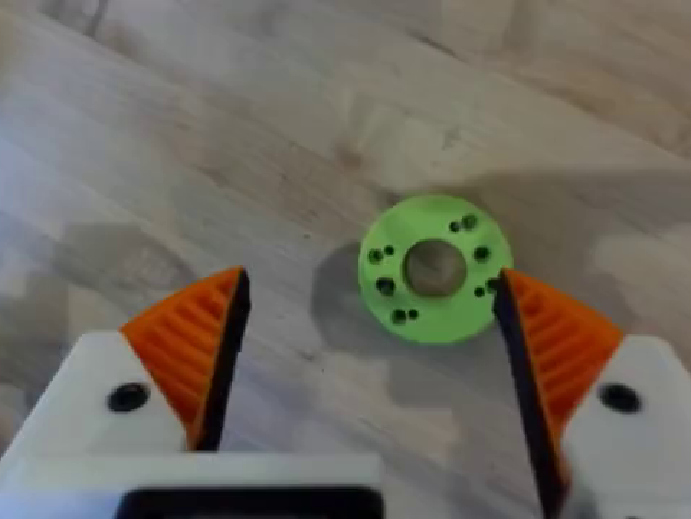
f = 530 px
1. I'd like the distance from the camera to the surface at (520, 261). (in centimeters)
30.9
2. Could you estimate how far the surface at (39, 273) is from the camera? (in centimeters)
37.6
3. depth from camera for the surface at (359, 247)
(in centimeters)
32.8
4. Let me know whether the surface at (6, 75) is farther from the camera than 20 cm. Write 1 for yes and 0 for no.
1
